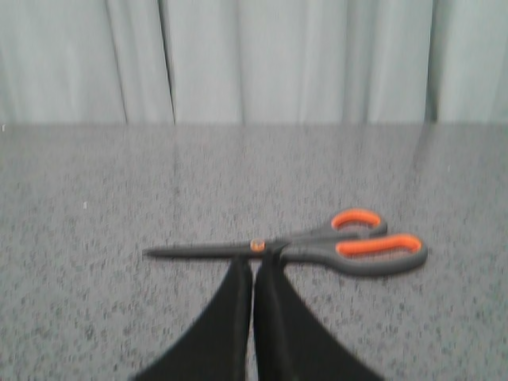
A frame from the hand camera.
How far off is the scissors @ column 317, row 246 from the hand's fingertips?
around 0.170 meters

